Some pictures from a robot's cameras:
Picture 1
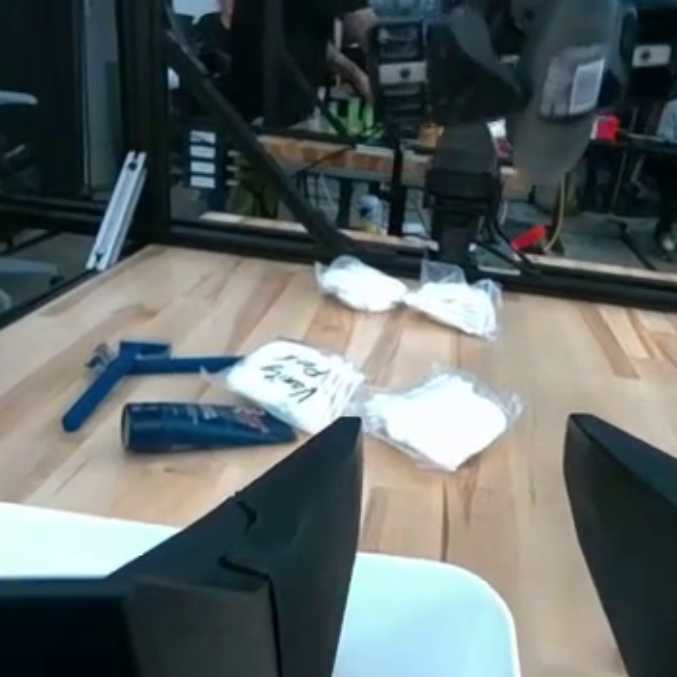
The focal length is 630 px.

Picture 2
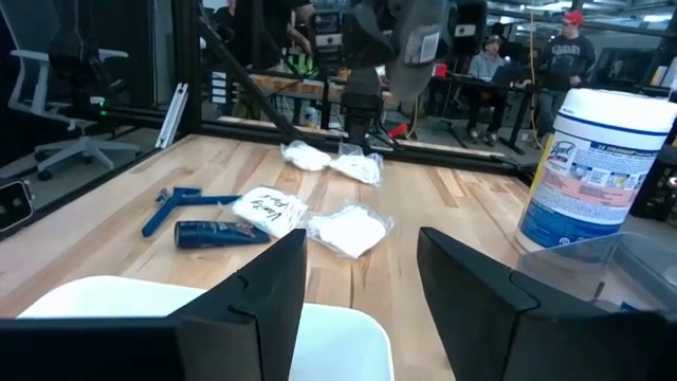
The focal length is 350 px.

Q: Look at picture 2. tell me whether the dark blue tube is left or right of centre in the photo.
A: left
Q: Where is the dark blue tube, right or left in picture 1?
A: left
